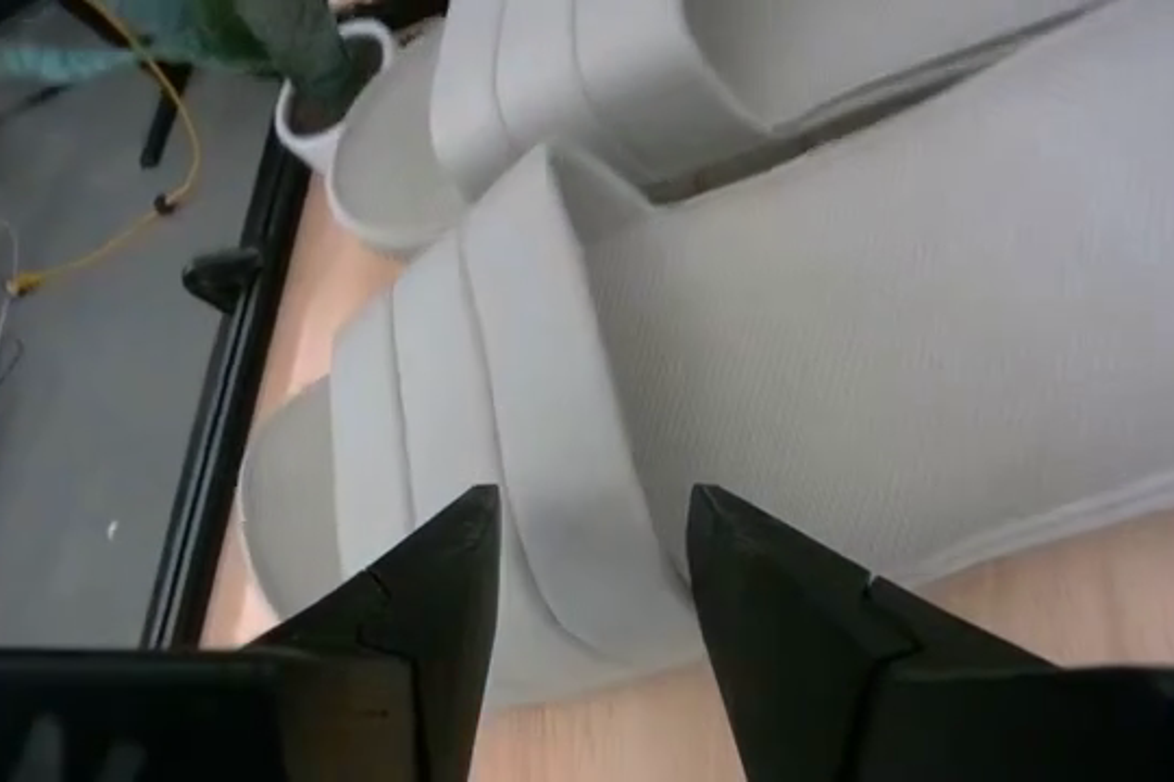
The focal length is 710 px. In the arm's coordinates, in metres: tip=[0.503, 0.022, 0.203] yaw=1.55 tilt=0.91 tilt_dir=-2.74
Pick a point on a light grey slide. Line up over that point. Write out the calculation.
Light grey slide: at (1009, 431)
Going straight down, the gripper lands at: (622, 534)
Error right in the picture ≈ 0.064 m
Error up in the picture ≈ 0.020 m
Picture right, in the arm's axes = (cos(yaw), sin(yaw)) = (cos(1.55), sin(1.55)) = (0.021, 1.000)
Picture up, in the arm's axes = (-sin(yaw), cos(yaw)) = (-1.000, 0.021)
Move = error right × picture right + error up × picture up = 0.064 × (0.021, 1.000) + 0.020 × (-1.000, 0.021) = (-0.019, 0.064) m
Goal = tip + move = (0.503, 0.022) + (-0.019, 0.064) = (0.484, 0.086) m
Distance to move = √((-0.019)² + 0.064²) = 0.067 m
Already lined up (within 0.02 m)? 0.067 ≥ 0.02, so no
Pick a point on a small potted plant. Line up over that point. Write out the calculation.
Small potted plant: at (327, 55)
Going straight down, the gripper lands at: (622, 534)
Error right in the picture ≈ -0.198 m
Error up in the picture ≈ 0.332 m
Picture right, in the arm's axes = (cos(yaw), sin(yaw)) = (cos(1.55), sin(1.55)) = (0.021, 1.000)
Picture up, in the arm's axes = (-sin(yaw), cos(yaw)) = (-1.000, 0.021)
Move = error right × picture right + error up × picture up = -0.198 × (0.021, 1.000) + 0.332 × (-1.000, 0.021) = (-0.336, -0.191) m
Goal = tip + move = (0.503, 0.022) + (-0.336, -0.191) = (0.167, -0.169) m
Distance to move = √((-0.336)² + (-0.191)²) = 0.386 m
Already lined up (within 0.02 m)? 0.386 ≥ 0.02, so no
